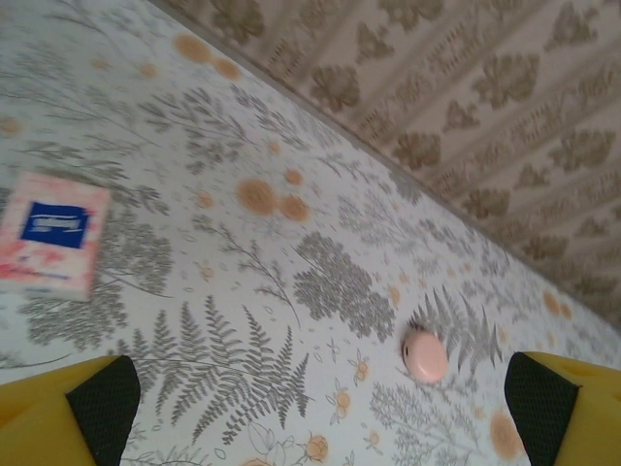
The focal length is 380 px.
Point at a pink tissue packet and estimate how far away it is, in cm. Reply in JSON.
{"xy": [53, 234], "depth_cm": 23.0}
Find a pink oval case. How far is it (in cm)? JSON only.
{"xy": [426, 356], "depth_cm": 36.7}
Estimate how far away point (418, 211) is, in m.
0.497
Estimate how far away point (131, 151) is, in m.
0.312
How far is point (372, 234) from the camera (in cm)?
42.9
